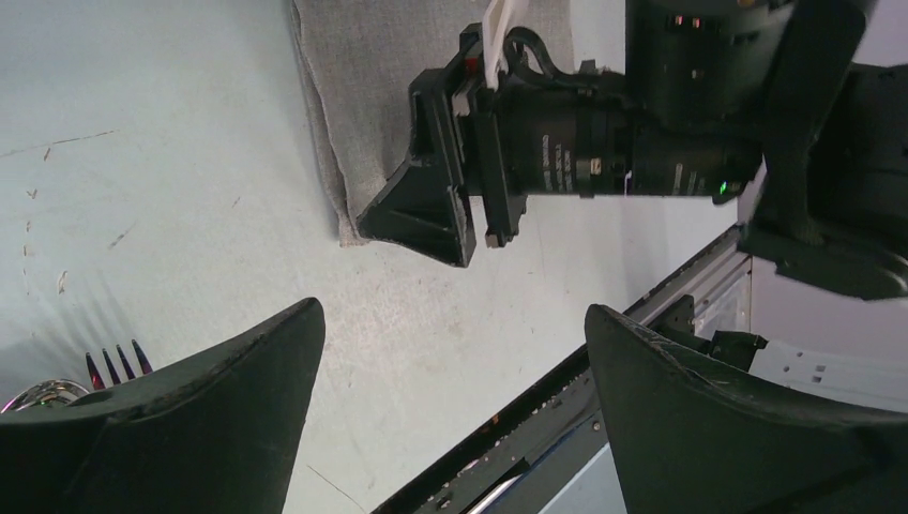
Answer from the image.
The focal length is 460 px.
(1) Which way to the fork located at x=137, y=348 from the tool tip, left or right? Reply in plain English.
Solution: With respect to the fingers, the fork located at x=137, y=348 is located on the left.
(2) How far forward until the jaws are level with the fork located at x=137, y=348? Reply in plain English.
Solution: The gripper's remaining advance to be level with the fork located at x=137, y=348 is 3.9 cm.
